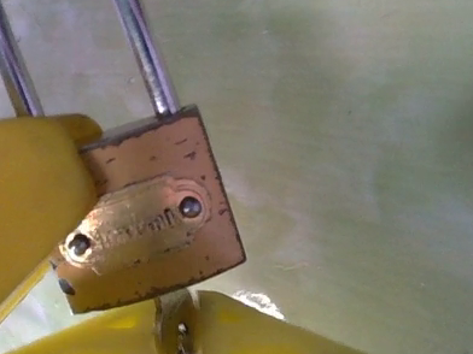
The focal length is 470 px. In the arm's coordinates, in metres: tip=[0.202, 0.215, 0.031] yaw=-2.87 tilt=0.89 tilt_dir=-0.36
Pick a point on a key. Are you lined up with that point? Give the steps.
Key: at (174, 342)
Where the gripper would land if lowered straight down: (235, 296)
Offset right in the image ~ 0.005 m (measured in the arm's xy plane; from this camera angle, the point appears left of the landing spot)
Offset up in the image ~ -0.001 m
Image right, in the arm's axes = (cos(yaw), sin(yaw)) = (cos(-2.87), sin(-2.87)) = (-0.963, -0.268)
Image up, in the arm's axes = (-sin(yaw), cos(yaw)) = (0.268, -0.963)
Move = offset right * image right + offset up * image up = 0.005 * (-0.963, -0.268) + (-0.001) * (0.268, -0.963) = (-0.005, 0.000) m
New position = tip + move = (0.202, 0.215) + (-0.005, 0.000) = (0.197, 0.215) m
Length of the move = sqrt((-0.005)**2 + 0.000**2) = 0.005 m
Lined up (within 0.02 m)? 0.005 < 0.02, so yes
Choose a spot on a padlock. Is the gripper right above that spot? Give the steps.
Padlock: at (156, 217)
Where the gripper would land if lowered straight down: (235, 296)
Offset right in the image ~ 0.014 m (measured in the arm's xy plane; from this camera angle, the point appears left of the landing spot)
Offset up in the image ~ 0.023 m
Image right, in the arm's axes = (cos(yaw), sin(yaw)) = (cos(-2.87), sin(-2.87)) = (-0.963, -0.268)
Image up, in the arm's axes = (-sin(yaw), cos(yaw)) = (0.268, -0.963)
Move = offset right * image right + offset up * image up = 0.014 * (-0.963, -0.268) + 0.023 * (0.268, -0.963) = (-0.007, -0.026) m
New position = tip + move = (0.202, 0.215) + (-0.007, -0.026) = (0.195, 0.189) m
Length of the move = sqrt((-0.007)**2 + (-0.026)**2) = 0.027 m
Lined up (within 0.02 m)? 0.027 >= 0.02, so no
